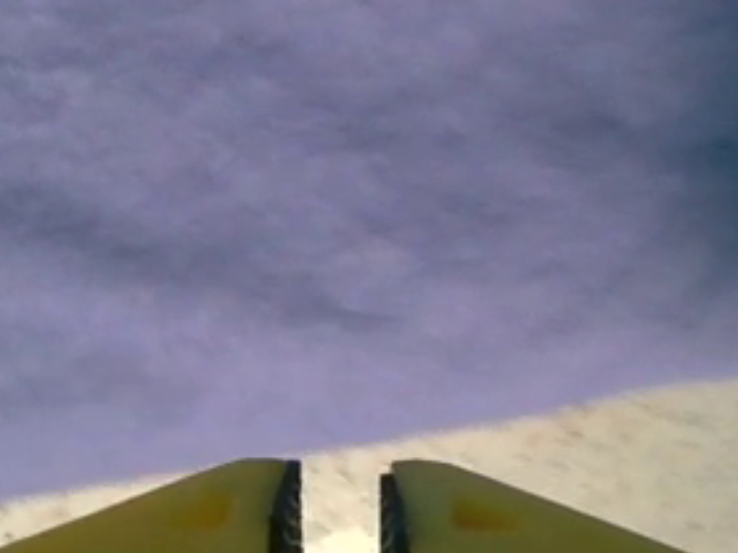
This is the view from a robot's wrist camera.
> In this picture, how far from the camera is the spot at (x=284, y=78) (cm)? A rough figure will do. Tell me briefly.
Roughly 18 cm.
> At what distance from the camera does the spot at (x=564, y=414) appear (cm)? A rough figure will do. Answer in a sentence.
The camera is 26 cm from the spot at (x=564, y=414).
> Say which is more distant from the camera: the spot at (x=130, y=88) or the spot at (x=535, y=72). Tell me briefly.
The spot at (x=535, y=72), I'd say.
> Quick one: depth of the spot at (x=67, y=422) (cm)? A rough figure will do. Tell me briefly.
Looks like 18 cm.
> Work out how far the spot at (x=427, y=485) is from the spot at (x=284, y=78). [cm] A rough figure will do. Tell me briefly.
roughly 11 cm
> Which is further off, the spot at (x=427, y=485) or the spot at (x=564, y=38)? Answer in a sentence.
The spot at (x=564, y=38) lies farther out.
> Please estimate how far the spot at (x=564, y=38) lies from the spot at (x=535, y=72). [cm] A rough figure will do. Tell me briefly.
roughly 1 cm
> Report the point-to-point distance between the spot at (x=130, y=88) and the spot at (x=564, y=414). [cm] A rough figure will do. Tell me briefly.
Roughly 14 cm.
